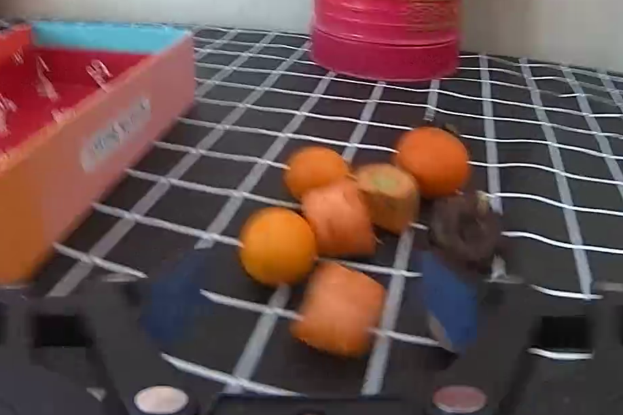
[request] How wide does the carrot chunk measure? No need to be exact.
[reply] 1 inch
[request] From the camera's point of view, which is nearer: the dark wrinkled fruit or the carrot chunk?
[reply] the carrot chunk
[request] What's the length of the vector from the carrot chunk at [339, 317] to the dark wrinkled fruit at [465, 225]? No need to be exact.
[reply] 3 inches
